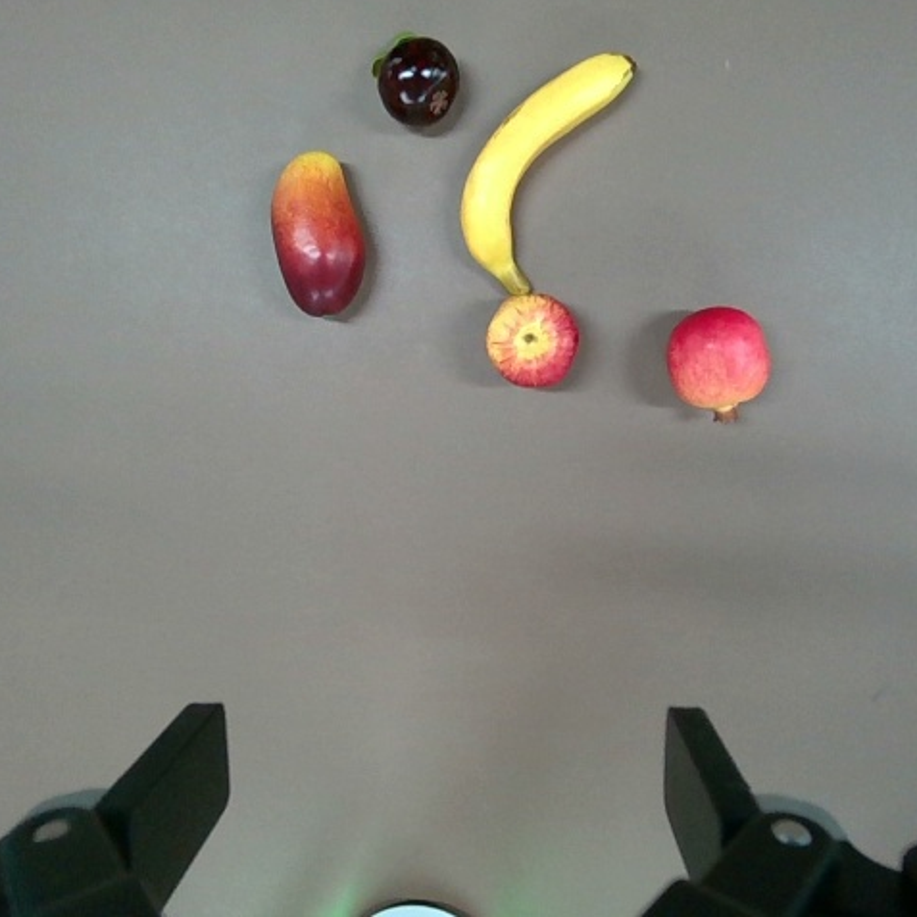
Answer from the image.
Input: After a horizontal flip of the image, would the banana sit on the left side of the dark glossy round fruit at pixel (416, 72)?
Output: yes
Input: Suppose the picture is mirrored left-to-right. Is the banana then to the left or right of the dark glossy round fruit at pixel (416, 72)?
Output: left
